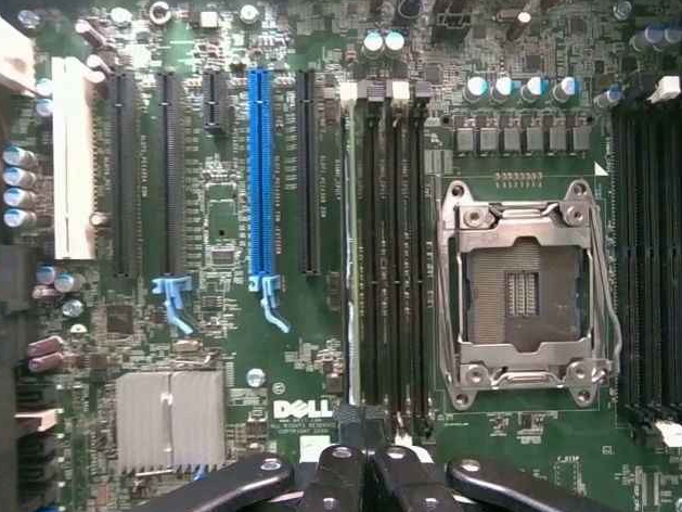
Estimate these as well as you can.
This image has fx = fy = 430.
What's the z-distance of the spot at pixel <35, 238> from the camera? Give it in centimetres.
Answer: 19.1 centimetres.
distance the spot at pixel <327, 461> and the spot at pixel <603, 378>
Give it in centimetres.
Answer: Around 15.8 centimetres.
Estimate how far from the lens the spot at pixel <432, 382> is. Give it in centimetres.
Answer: Its depth is about 19.2 centimetres.
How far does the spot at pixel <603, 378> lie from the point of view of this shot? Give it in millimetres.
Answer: Close to 194 millimetres.
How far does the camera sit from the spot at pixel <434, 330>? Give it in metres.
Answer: It's about 0.192 metres away.
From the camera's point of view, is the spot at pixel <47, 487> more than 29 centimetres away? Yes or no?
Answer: no
